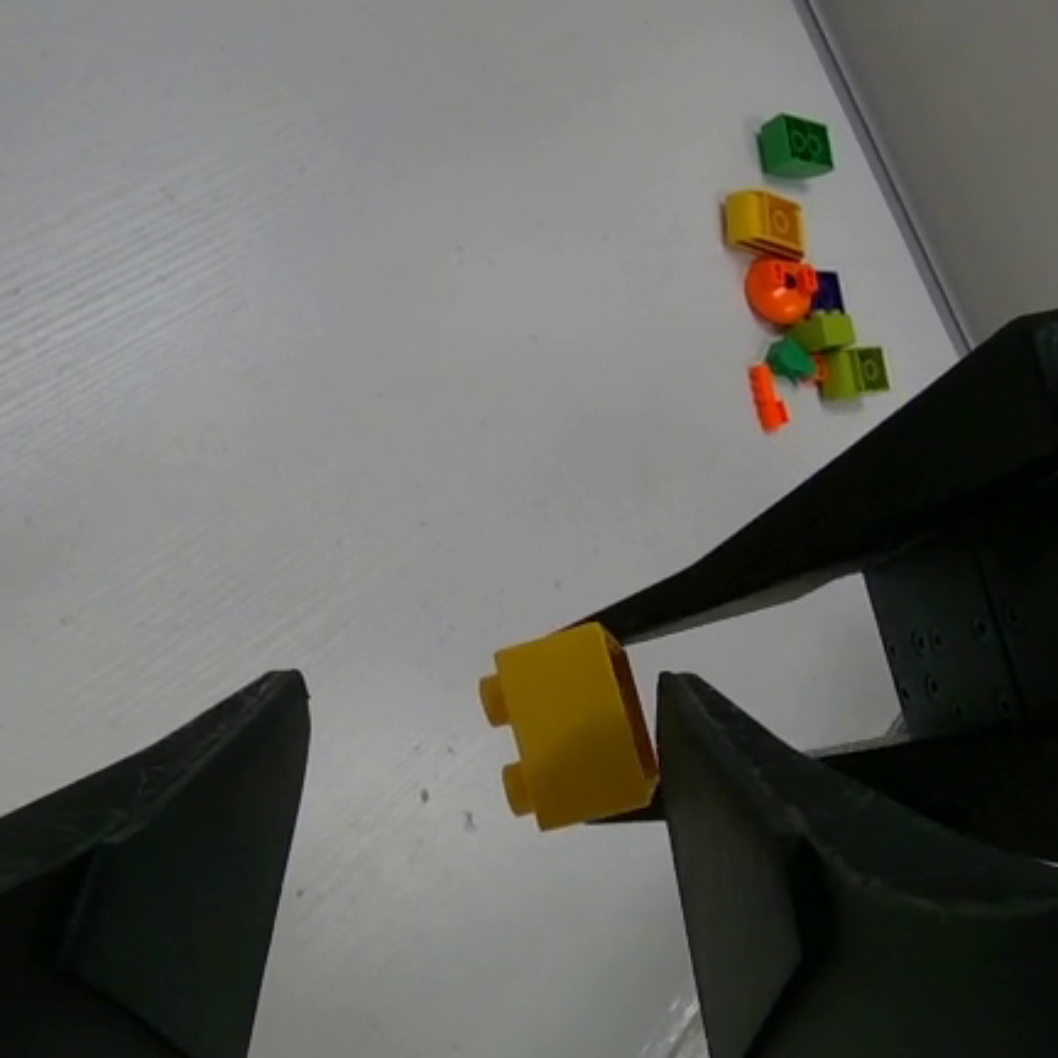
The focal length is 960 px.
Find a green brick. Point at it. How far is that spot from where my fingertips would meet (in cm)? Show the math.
Where the fingertips would meet: pixel (476, 691), depth ≈ 14.9 cm
Green brick: pixel (792, 145), depth ≈ 61.6 cm
Ahead = object depth − fingertip depth = 61.6 − 14.9 = 46.7 cm
Right of the fingertips ≈ 18.6 cm
Down from the fingertips ≈ -30.2 cm
Total distance = √(ahead² + right² + down²) = √(46.7² + 18.6² + (-30.2)²) = 58.6 cm
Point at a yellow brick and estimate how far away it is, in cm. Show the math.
Position in the image: (564, 689)
Opposite edges: (545, 637), (592, 820)
Size in pixels = √((592 − 545)² + (820 − 637)²) = 189 px
Physical size ≈ 3.1 cm
Depth = focal length × physical size / size in pixels = 960 × 3.1 / 189 = 15.7 cm
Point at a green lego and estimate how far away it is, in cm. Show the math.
Position in the image: (826, 329)
Opposite edges: (789, 331), (853, 331)
Size in pixels = 853 − 789 = 64 px
Physical size ≈ 4.0 cm
Depth = focal length × physical size / size in pixels = 960 × 4.0 / 64 = 60.0 cm
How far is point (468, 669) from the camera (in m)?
0.461
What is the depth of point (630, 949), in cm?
49.9
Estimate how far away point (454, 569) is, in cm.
46.2
